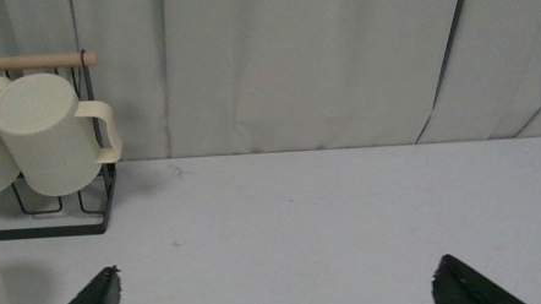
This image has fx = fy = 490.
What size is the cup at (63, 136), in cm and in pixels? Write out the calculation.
True span ~ 11.5 cm
Edge pixels: (28, 76), (90, 181)
Span in pixels = sqrt((90 - 28)**2 + (181 - 76)**2) = 122 px
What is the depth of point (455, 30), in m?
0.56
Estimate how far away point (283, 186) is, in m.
0.59
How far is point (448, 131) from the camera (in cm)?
64.8
